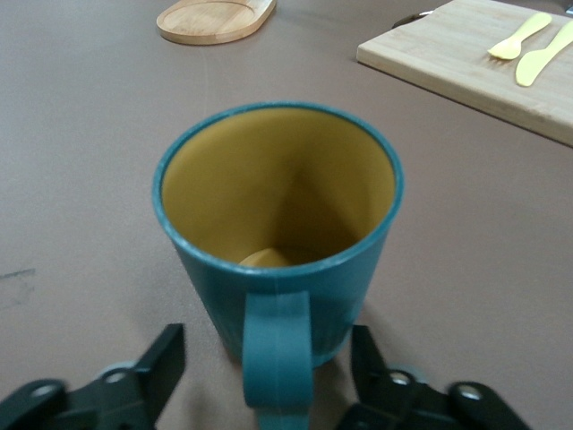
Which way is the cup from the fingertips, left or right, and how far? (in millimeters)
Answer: 5 millimeters right
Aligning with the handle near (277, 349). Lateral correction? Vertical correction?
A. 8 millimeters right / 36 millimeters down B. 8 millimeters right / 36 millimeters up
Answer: B
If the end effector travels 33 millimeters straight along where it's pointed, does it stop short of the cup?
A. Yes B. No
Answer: B
